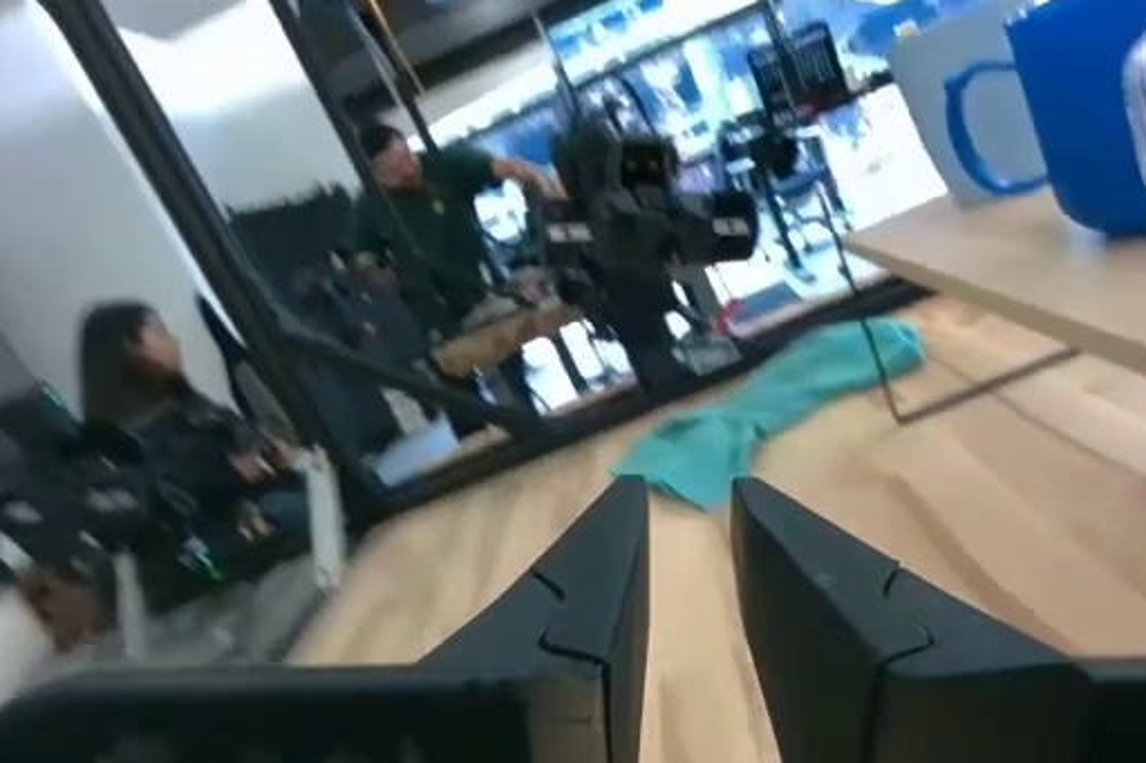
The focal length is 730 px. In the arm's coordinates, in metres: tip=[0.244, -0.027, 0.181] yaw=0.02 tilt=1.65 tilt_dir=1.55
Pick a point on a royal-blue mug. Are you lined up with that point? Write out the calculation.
Royal-blue mug: pixel (1075, 36)
Spot straight below the gripper: below the picture
Offset right in the picture ≈ 0.164 m
Offset up in the picture ≈ 0.168 m
Picture right, in the arm's axes = (cos(yaw), sin(yaw)) = (cos(0.02), sin(0.02)) = (1.000, 0.020)
Picture up, in the arm's axes = (-sin(yaw), cos(yaw)) = (-0.020, 1.000)
Move = offset right × picture right + offset up × picture up = 0.164 × (1.000, 0.020) + 0.168 × (-0.020, 1.000) = (0.161, 0.171) m
Target = tip + move = (0.244, -0.027) + (0.161, 0.171) = (0.405, 0.144) m
Distance to move = √(0.161² + 0.171²) = 0.235 m
Lined up (within 0.02 m)? 0.235 ≥ 0.02, so no
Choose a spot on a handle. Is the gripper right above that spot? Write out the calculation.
Handle: pixel (956, 86)
Spot straight below the gripper: below the picture
Offset right in the picture ≈ 0.155 m
Offset up in the picture ≈ 0.243 m
Picture right, in the arm's axes = (cos(yaw), sin(yaw)) = (cos(0.02), sin(0.02)) = (1.000, 0.020)
Picture up, in the arm's axes = (-sin(yaw), cos(yaw)) = (-0.020, 1.000)
Move = offset right × picture right + offset up × picture up = 0.155 × (1.000, 0.020) + 0.243 × (-0.020, 1.000) = (0.150, 0.246) m
Target = tip + move = (0.244, -0.027) + (0.150, 0.246) = (0.394, 0.219) m
Distance to move = √(0.150² + 0.246²) = 0.288 m
Lined up (within 0.02 m)? 0.288 ≥ 0.02, so no
